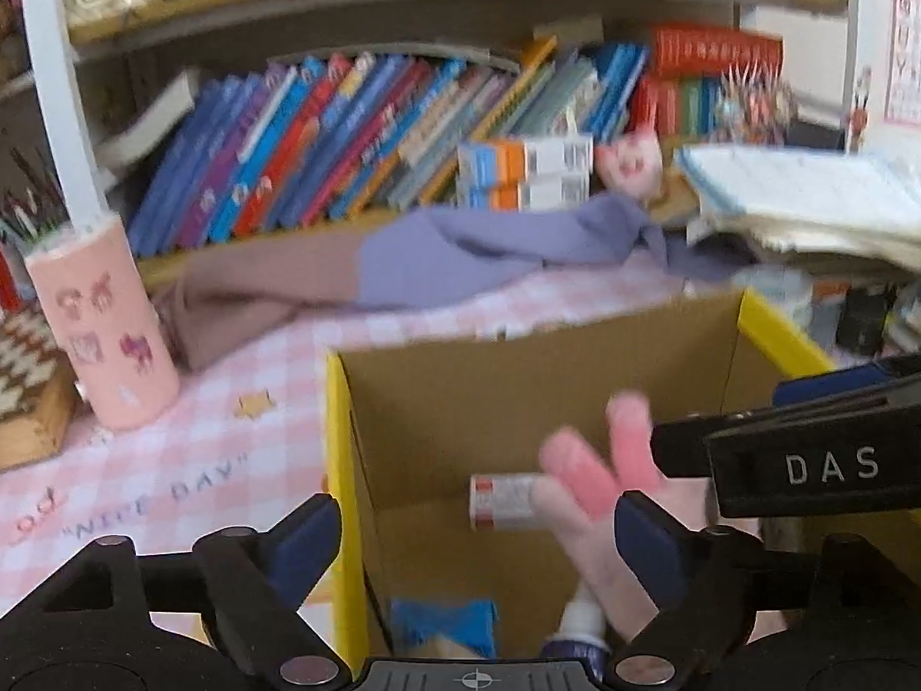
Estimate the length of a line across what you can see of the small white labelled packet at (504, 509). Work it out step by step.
Actual size ≈ 3.3 cm
Opposite edges: (504, 474), (505, 529)
Size in the image = √((505 - 504)² + (529 - 474)²) = 55 px
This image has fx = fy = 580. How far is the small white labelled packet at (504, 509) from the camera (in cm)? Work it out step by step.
Depth = focal length · actual size / size in the image = 580 · 3.3 / 55 = 34.8 cm
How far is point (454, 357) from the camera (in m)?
0.292
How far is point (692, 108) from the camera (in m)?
0.723
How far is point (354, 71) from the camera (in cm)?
56.5
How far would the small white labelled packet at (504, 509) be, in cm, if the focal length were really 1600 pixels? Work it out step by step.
Depth = focal length · actual size / size in the image = 1600 · 3.3 / 55 = 96.0 cm
